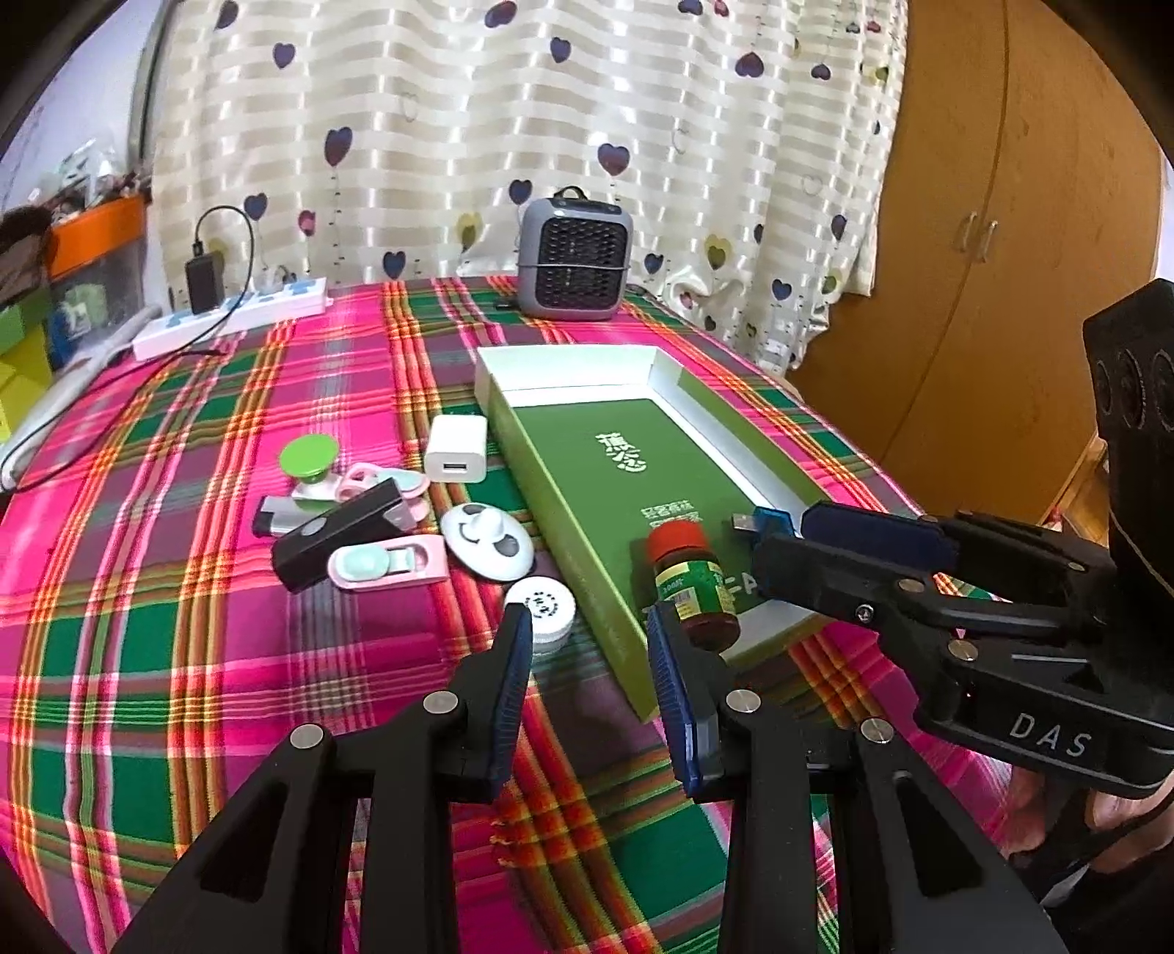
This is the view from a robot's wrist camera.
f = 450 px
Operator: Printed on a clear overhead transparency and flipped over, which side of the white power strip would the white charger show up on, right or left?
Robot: Left
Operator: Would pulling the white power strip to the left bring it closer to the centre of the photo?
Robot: No
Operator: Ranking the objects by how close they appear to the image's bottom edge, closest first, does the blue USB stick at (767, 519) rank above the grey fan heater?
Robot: Yes
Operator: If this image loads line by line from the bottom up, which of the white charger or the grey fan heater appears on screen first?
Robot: The white charger
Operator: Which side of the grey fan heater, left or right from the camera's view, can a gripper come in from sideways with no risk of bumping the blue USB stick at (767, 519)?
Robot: Left
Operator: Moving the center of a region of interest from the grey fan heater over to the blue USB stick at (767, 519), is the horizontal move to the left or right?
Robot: Right
